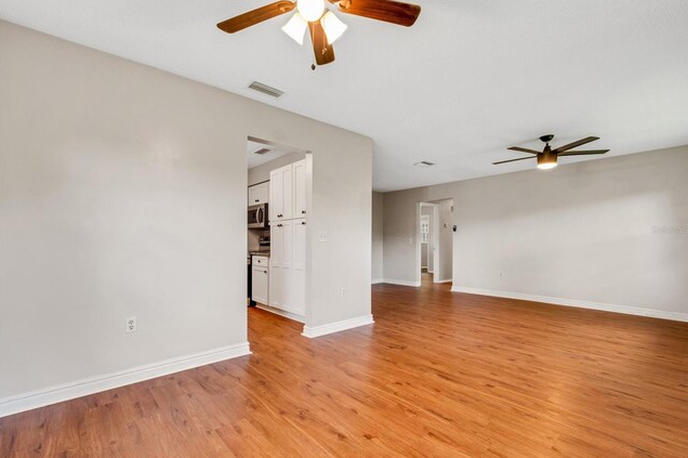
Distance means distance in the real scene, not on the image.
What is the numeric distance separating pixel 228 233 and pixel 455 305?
164 inches

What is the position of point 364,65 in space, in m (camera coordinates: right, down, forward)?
(0.16, -1.30, 2.50)

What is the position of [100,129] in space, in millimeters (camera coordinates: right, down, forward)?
(-1835, -748, 2361)

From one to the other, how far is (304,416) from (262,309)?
3.21 meters

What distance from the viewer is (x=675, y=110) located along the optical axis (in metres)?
3.29

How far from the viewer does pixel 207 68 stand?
2.59 meters

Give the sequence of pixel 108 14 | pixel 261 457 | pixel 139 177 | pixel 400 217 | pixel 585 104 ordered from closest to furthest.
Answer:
pixel 261 457 → pixel 108 14 → pixel 139 177 → pixel 585 104 → pixel 400 217

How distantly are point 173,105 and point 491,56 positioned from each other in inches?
103

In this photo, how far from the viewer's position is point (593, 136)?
4038 mm

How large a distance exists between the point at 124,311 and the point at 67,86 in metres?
1.69

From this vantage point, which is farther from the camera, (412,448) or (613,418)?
(613,418)

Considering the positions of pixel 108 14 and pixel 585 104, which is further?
pixel 585 104

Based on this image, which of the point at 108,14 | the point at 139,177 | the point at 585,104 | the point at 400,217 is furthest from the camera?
the point at 400,217

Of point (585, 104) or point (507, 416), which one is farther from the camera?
point (585, 104)

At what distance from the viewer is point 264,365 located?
110 inches

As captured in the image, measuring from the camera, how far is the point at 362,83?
280 cm

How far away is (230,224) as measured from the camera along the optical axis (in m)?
3.00

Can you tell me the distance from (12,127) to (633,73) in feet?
15.1

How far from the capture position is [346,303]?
401 cm

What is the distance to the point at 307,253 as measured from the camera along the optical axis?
368cm

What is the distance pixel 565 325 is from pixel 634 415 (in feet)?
8.12

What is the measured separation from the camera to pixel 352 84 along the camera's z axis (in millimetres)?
2821

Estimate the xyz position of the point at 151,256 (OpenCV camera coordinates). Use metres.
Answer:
(-1.57, 0.22, 2.56)
